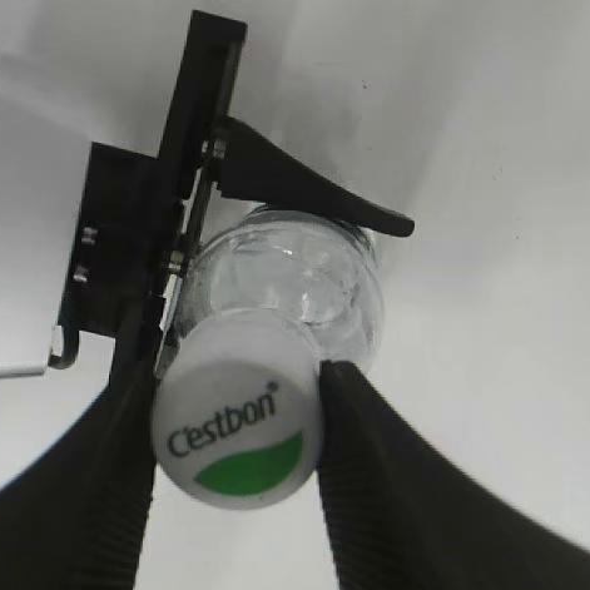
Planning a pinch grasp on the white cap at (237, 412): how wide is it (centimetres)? The width across the white cap at (237, 412) works out to 2.7 cm.
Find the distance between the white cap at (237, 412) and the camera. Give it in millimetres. The white cap at (237, 412) lies at roughly 98 mm from the camera.
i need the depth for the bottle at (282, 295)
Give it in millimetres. The distance from the camera to the bottle at (282, 295) is 159 mm.
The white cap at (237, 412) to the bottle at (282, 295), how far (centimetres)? In the real scene, the white cap at (237, 412) and the bottle at (282, 295) are separated by 6.5 cm, point to point.
